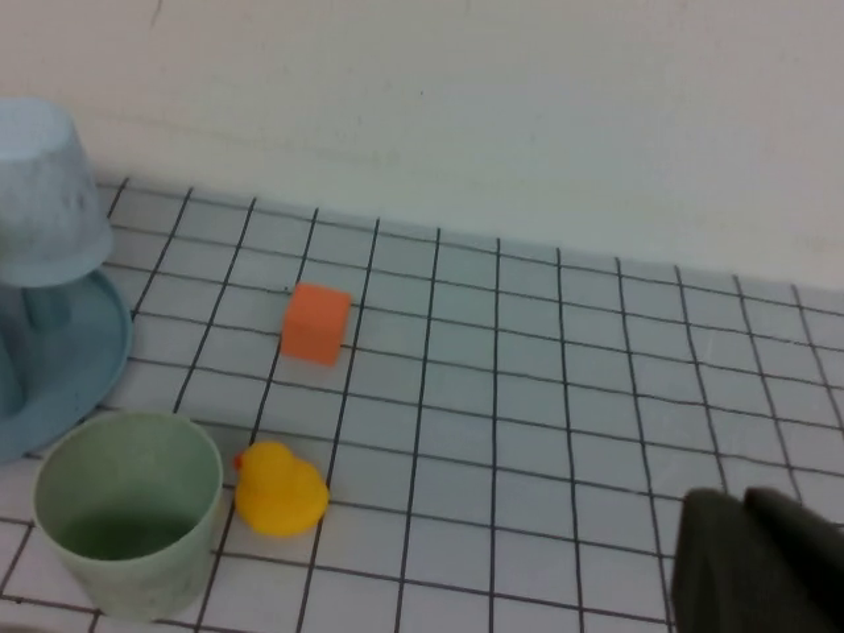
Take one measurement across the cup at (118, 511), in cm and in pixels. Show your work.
True size ≈ 7.5 cm
Opposite edges: (33, 497), (214, 527)
Size in pixels = √((214 - 33)² + (527 - 497)²) = 183 px
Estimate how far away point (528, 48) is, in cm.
51.7
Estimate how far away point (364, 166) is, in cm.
58.8
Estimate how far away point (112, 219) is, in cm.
57.0
